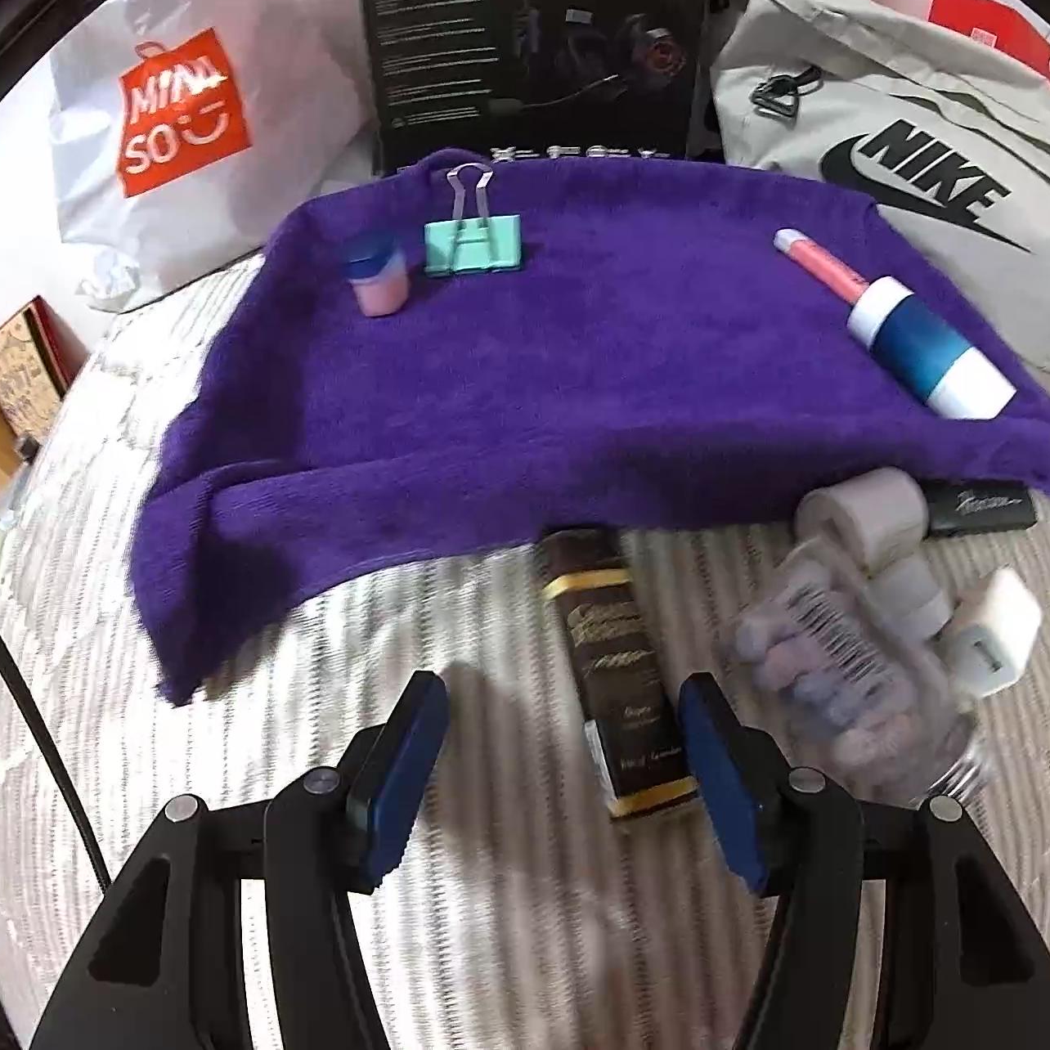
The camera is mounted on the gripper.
the dark brown box real width ... 21 millimetres
